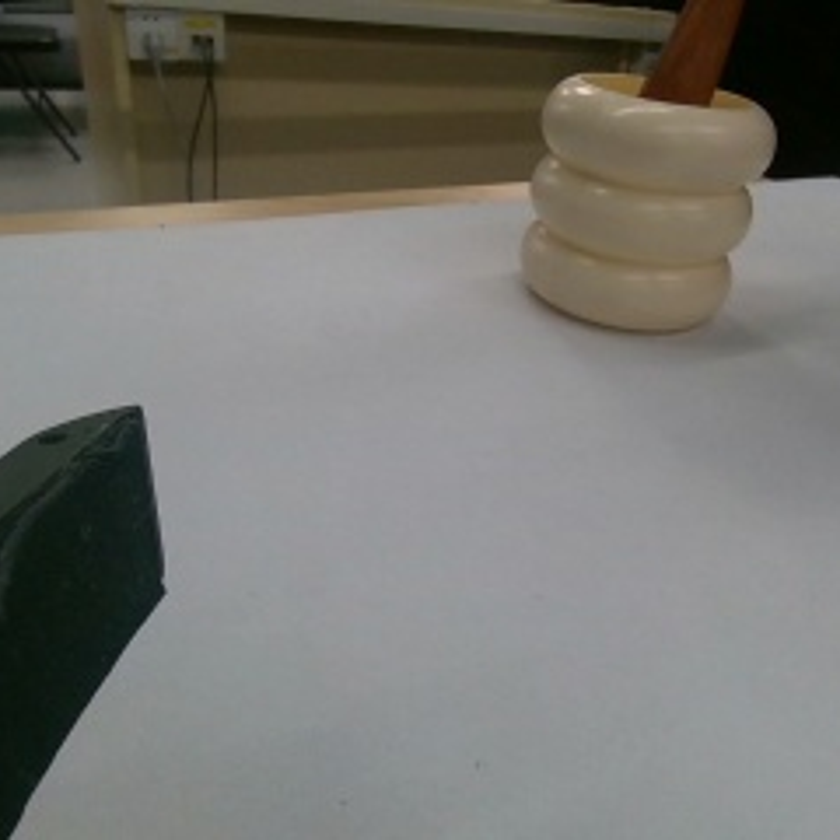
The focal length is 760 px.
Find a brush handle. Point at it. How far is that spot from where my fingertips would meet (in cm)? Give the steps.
Where the fingertips would meet: at (519, 434), depth ≈ 11.2 cm
Brush handle: at (680, 82), depth ≈ 33.1 cm
Ahead = object depth − fingertip depth = 33.1 − 11.2 = 21.9 cm
Right of the fingertips ≈ 9.0 cm
Down from the fingertips ≈ -15.0 cm
Distance = √(ahead² + right² + down²) = √(21.9² + 9.0² + (-15.0)²) = 28.0 cm
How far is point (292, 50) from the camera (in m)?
1.493
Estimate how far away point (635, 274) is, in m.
0.337
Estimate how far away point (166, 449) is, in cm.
24.2
